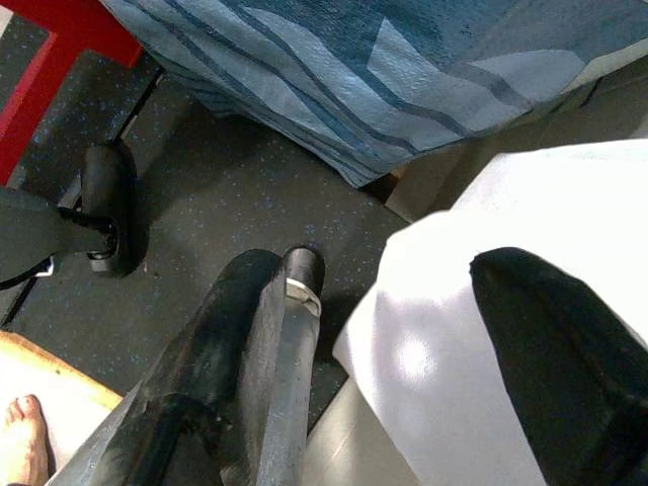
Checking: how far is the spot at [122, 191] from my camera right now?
Around 60.6 centimetres

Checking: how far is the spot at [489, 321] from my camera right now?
Around 9.7 centimetres

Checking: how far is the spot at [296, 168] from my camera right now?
Around 61.5 centimetres

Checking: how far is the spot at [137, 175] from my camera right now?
Around 62.1 centimetres

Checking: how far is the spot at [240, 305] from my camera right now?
Around 6.9 centimetres

